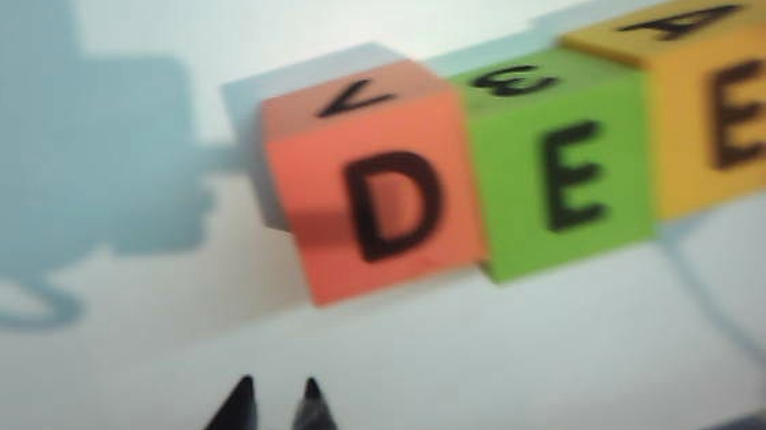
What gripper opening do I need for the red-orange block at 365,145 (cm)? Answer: Just about 4.9 cm.
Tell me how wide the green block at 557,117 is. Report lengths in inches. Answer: I'd say 1.9 in.
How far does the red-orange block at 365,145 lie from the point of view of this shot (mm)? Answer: It's about 155 mm away.
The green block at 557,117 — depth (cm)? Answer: Around 16.0 cm.
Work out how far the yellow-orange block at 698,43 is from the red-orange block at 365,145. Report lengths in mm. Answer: Roughly 89 mm in a straight line.
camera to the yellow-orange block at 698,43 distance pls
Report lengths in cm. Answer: Somewhere near 15.9 cm.
